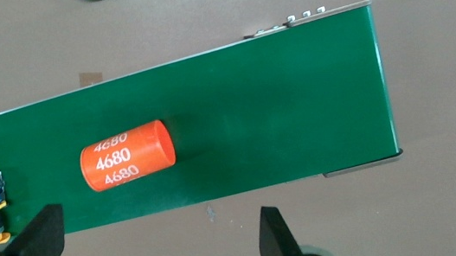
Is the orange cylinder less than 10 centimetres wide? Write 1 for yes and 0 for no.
1
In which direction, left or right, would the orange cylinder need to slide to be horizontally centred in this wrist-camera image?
Right
